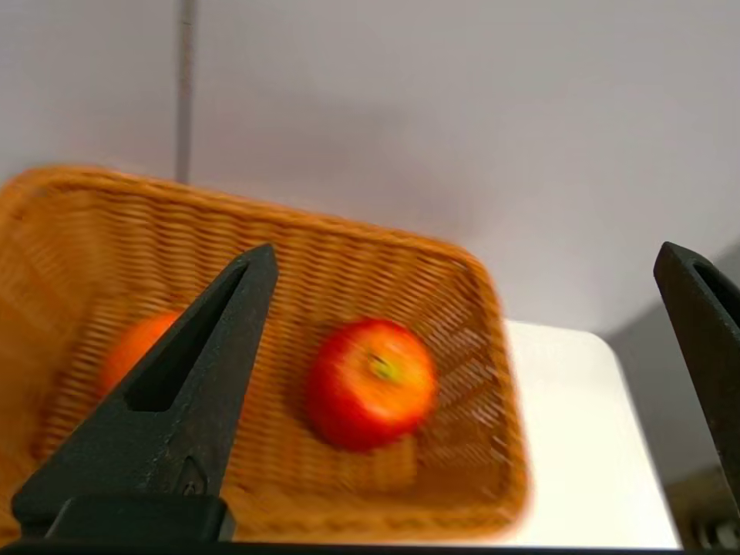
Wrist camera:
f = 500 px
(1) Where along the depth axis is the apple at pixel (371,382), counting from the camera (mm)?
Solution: 282
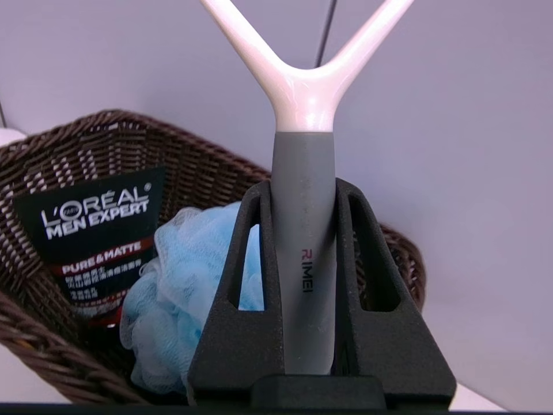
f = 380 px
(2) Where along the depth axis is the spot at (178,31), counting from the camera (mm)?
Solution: 283
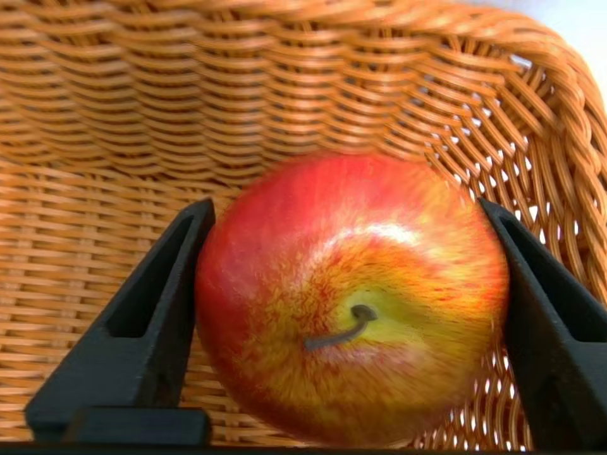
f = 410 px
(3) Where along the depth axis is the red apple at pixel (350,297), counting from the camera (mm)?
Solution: 83
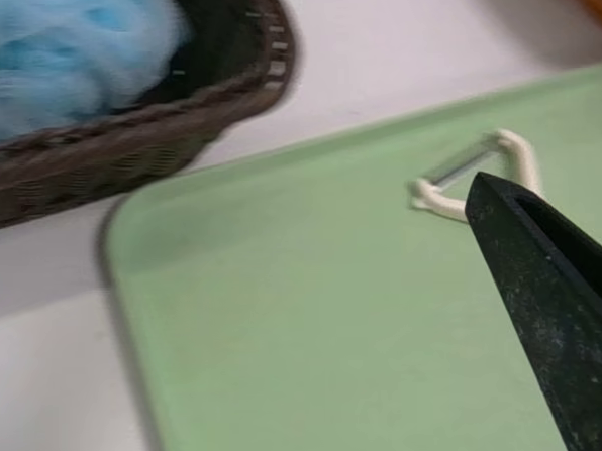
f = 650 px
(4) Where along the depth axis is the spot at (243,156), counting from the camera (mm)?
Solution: 354
